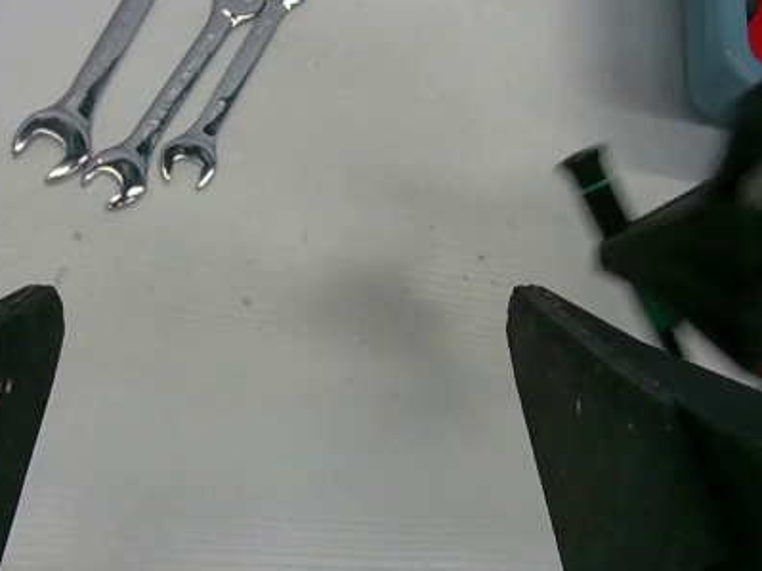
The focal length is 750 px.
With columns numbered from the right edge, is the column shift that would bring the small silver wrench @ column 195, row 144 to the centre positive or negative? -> negative
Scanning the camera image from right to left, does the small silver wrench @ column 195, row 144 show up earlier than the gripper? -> no
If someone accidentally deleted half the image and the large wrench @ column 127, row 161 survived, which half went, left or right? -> right
